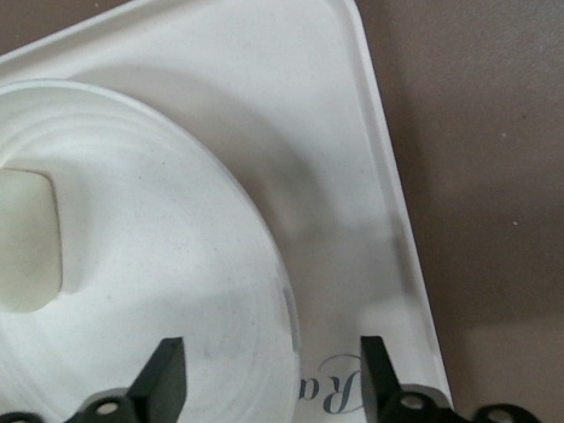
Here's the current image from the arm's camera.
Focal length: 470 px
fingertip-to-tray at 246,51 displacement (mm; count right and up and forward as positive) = [-11, 110, 31]
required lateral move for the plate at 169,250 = left
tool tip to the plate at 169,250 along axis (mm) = 48
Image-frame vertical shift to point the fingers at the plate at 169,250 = up
